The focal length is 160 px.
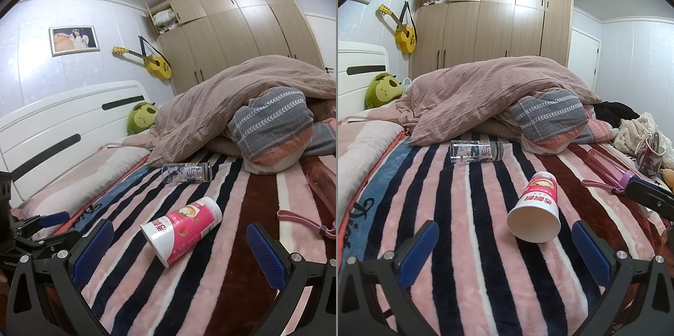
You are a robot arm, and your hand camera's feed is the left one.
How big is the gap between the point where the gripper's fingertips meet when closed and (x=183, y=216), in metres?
0.113

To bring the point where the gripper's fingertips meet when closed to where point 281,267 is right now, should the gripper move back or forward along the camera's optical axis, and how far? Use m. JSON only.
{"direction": "back", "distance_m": 0.076}

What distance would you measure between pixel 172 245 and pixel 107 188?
0.449 metres

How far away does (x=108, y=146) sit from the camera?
0.937 metres

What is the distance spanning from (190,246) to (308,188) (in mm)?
273

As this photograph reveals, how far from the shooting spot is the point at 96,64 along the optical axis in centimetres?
111.0

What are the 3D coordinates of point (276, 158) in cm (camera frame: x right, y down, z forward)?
(26.1, -2.7, 31.7)

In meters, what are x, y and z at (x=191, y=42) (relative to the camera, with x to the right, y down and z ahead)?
(0.278, -1.683, 1.612)

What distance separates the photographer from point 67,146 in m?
0.841

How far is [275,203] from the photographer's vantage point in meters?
0.249

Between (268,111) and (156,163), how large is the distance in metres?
0.459

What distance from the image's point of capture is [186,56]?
176.4 cm

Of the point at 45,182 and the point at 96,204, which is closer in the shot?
the point at 96,204

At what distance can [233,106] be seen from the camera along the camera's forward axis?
448 mm

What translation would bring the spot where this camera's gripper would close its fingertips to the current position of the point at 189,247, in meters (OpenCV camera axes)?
(0.024, 0.080, 0.097)

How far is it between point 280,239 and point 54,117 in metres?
1.144

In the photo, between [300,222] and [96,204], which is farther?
[96,204]

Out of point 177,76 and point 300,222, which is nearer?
point 300,222

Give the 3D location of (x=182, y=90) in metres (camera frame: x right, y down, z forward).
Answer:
(0.195, -1.092, 2.057)

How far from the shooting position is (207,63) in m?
1.686

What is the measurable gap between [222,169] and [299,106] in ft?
0.979

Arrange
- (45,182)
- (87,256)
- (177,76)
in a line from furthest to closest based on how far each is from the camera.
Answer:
1. (177,76)
2. (45,182)
3. (87,256)

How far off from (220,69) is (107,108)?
146.3cm

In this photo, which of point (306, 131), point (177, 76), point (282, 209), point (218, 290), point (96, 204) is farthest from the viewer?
point (177, 76)

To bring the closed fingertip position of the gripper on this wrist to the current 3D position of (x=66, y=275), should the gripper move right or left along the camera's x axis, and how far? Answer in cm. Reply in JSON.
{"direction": "left", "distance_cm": 5.7}

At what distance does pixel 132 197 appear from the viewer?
0.474 m

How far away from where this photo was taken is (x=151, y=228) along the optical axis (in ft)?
0.708
